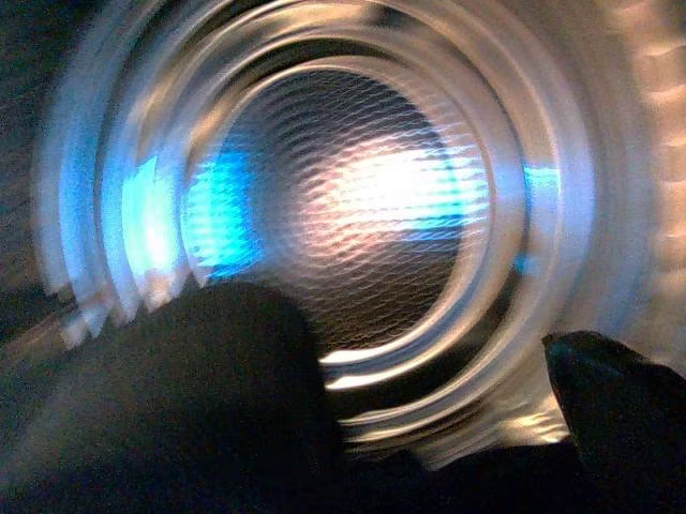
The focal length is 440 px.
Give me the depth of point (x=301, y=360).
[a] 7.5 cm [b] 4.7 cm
[a]

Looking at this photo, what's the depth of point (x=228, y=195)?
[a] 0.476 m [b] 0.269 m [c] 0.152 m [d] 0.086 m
[a]

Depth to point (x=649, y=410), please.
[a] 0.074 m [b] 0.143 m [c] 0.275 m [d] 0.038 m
[a]

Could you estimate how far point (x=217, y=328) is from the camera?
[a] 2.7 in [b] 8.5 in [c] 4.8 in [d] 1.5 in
[a]

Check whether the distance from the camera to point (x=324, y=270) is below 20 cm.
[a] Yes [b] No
[b]

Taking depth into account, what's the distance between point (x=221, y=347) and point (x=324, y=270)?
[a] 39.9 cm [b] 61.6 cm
[a]

